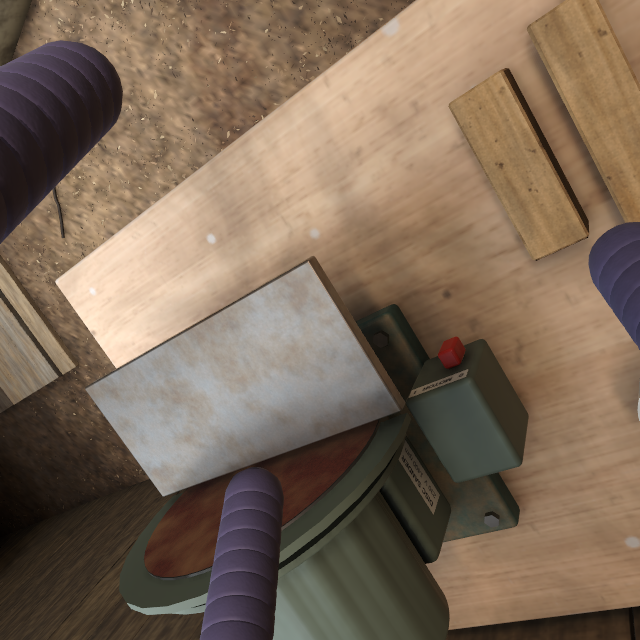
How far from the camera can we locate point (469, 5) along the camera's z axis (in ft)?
1.490

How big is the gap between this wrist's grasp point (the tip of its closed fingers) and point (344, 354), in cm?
29.4

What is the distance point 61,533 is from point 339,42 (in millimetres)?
1983

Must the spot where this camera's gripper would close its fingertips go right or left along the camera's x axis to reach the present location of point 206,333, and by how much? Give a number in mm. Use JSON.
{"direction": "left", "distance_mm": 92}

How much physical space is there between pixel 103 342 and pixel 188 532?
361 mm

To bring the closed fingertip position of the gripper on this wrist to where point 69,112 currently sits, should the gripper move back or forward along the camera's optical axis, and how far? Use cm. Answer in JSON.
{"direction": "back", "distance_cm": 5.4}

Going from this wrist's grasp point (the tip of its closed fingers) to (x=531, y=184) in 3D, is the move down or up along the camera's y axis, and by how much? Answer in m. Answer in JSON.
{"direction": "up", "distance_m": 0.097}

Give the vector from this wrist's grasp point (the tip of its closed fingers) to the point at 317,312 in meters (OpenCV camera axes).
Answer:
(-0.003, 0.000, 0.286)

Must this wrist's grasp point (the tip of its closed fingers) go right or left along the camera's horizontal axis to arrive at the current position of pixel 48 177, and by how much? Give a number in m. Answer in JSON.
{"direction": "left", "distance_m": 0.038}

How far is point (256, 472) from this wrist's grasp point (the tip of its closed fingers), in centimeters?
5.9

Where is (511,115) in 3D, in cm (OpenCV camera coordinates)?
(14.0, -15.0, 43.3)

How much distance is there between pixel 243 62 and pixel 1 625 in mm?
1695

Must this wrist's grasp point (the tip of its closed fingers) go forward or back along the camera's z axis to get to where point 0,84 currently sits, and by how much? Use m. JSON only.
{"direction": "back", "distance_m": 0.062}

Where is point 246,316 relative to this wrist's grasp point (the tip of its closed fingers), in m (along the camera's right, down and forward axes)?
(-0.057, 0.003, 0.311)

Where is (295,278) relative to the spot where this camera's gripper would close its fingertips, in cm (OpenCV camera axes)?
(-1.9, -2.4, 28.1)

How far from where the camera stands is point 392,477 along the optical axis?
1.771 ft

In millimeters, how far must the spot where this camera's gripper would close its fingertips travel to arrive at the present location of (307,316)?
291

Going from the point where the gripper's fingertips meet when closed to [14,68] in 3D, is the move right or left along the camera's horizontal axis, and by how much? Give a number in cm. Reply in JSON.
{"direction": "left", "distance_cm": 4.5}

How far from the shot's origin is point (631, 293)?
111 millimetres

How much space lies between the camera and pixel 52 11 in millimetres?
1592
